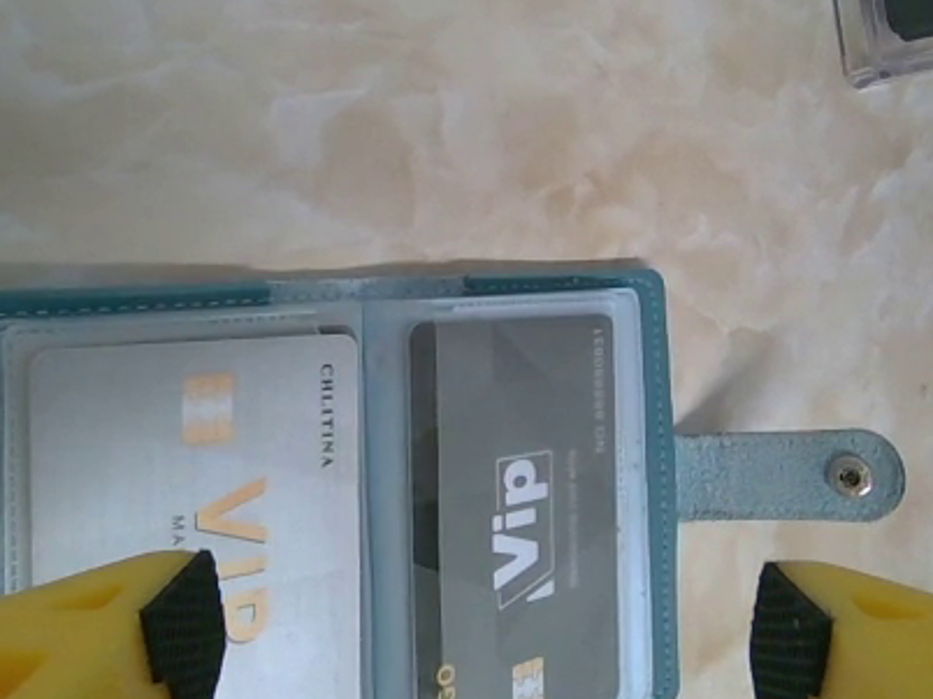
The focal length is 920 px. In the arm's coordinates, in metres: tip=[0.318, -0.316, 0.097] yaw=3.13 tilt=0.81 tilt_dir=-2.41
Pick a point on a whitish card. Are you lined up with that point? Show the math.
Whitish card: at (196, 470)
Where the gripper would land if lowered straight down: (227, 496)
Offset right in the image ~ -0.006 m
Offset up in the image ~ 0.005 m
Image right, in the arm's axes = (cos(yaw), sin(yaw)) = (cos(3.13), sin(3.13)) = (-1.000, 0.012)
Image up, in the arm's axes = (-sin(yaw), cos(yaw)) = (-0.012, -1.000)
Move = offset right * image right + offset up * image up = -0.006 * (-1.000, 0.012) + 0.005 * (-0.012, -1.000) = (0.006, -0.005) m
Goal = tip + move = (0.318, -0.316) + (0.006, -0.005) = (0.324, -0.321) m
Length of the move = sqrt(0.006**2 + (-0.005)**2) = 0.008 m
Lined up (within 0.02 m)? 0.008 < 0.02, so yes
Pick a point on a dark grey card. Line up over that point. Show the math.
Dark grey card: at (509, 542)
Where the gripper would land if lowered straight down: (227, 496)
Offset right in the image ~ 0.058 m
Offset up in the image ~ -0.014 m
Image right, in the arm's axes = (cos(yaw), sin(yaw)) = (cos(3.13), sin(3.13)) = (-1.000, 0.012)
Image up, in the arm's axes = (-sin(yaw), cos(yaw)) = (-0.012, -1.000)
Move = offset right * image right + offset up * image up = 0.058 * (-1.000, 0.012) + (-0.014) * (-0.012, -1.000) = (-0.058, 0.015) m
Goal = tip + move = (0.318, -0.316) + (-0.058, 0.015) = (0.260, -0.301) m
Length of the move = sqrt((-0.058)**2 + 0.015**2) = 0.060 m
Lined up before moving (within 0.02 m)? 0.060 >= 0.02, so no
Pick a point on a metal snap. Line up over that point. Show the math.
Metal snap: at (852, 477)
Where the gripper would land if lowered straight down: (227, 496)
Offset right in the image ~ 0.144 m
Offset up in the image ~ -0.007 m (as if seen from straight overhead; perspective puts the point's pixel above the landing spot)
Image right, in the arm's axes = (cos(yaw), sin(yaw)) = (cos(3.13), sin(3.13)) = (-1.000, 0.012)
Image up, in the arm's axes = (-sin(yaw), cos(yaw)) = (-0.012, -1.000)
Move = offset right * image right + offset up * image up = 0.144 * (-1.000, 0.012) + (-0.007) * (-0.012, -1.000) = (-0.144, 0.009) m
Goal = tip + move = (0.318, -0.316) + (-0.144, 0.009) = (0.174, -0.307) m
Length of the move = sqrt((-0.144)**2 + 0.009**2) = 0.144 m
Lined up before moving (within 0.02 m)? 0.144 >= 0.02, so no
